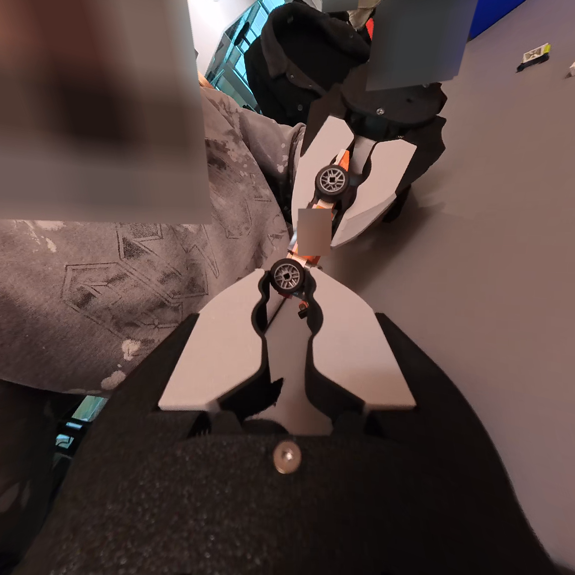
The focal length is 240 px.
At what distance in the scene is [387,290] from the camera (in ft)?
0.720

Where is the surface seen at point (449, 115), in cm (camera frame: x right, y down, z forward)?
(20.5, -21.7, 30.5)

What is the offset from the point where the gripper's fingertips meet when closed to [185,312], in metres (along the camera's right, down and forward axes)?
(-0.121, 0.038, 0.142)

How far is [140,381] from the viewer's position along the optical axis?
0.069m

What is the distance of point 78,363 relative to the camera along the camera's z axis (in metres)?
0.233

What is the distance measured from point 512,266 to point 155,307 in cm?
31.5

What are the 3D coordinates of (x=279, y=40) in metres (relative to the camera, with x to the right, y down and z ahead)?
(-0.029, -0.890, 0.870)

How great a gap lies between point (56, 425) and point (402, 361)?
0.342 metres

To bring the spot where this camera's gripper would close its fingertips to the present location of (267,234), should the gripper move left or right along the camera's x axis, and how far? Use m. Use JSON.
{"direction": "left", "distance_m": 0.029}

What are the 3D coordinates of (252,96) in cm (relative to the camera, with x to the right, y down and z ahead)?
(-68.9, -371.1, 468.2)

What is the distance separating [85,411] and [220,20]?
6142 mm

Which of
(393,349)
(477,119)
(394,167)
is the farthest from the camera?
(477,119)

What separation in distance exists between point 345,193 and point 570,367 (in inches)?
5.52

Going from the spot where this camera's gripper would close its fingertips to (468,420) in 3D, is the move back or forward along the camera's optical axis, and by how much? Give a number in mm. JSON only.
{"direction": "back", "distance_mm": 84}

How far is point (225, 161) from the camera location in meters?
0.339

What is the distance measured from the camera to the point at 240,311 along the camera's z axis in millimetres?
95

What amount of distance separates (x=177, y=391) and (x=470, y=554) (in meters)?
0.067

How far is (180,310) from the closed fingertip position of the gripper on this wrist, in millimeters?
191

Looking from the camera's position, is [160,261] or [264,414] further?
[160,261]

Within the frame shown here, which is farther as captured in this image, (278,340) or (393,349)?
(278,340)

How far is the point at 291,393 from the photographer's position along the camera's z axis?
0.762ft

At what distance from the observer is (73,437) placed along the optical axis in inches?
58.67

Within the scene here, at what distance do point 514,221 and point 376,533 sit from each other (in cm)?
21.6

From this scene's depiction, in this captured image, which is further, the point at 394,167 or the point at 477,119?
the point at 477,119

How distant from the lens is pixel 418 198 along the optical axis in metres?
0.260

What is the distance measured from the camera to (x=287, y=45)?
2.889ft

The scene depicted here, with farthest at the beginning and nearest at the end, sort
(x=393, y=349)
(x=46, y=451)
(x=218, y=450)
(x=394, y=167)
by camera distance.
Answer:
1. (x=46, y=451)
2. (x=394, y=167)
3. (x=393, y=349)
4. (x=218, y=450)
